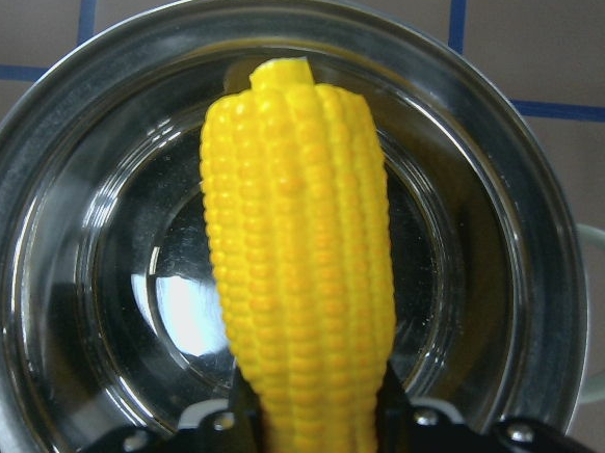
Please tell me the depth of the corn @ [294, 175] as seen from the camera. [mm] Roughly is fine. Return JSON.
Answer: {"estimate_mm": 129}
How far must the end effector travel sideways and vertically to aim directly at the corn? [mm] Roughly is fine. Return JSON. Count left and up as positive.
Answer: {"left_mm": 6, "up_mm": 69}
